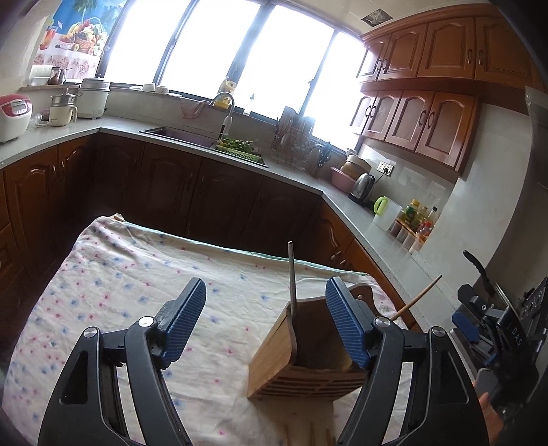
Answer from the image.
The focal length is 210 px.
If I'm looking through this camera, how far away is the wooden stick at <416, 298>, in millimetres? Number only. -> 208
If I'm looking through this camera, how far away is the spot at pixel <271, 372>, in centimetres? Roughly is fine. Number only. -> 18
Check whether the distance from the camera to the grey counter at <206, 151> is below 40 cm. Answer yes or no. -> no
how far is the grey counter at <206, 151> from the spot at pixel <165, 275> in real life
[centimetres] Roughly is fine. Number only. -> 86
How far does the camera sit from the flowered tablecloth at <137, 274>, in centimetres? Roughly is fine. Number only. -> 32
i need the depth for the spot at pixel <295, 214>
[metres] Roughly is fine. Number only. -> 1.28
